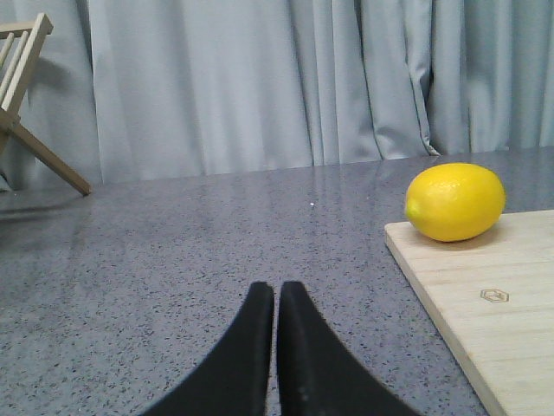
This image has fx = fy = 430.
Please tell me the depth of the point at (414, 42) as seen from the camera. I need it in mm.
~657 mm.
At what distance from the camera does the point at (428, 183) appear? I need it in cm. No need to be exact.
~35 cm.
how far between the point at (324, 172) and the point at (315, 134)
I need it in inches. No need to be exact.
~3 in.
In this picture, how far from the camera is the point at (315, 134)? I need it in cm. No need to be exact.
~73 cm.
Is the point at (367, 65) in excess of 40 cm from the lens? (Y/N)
Y.
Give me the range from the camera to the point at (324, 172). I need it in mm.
~689 mm.
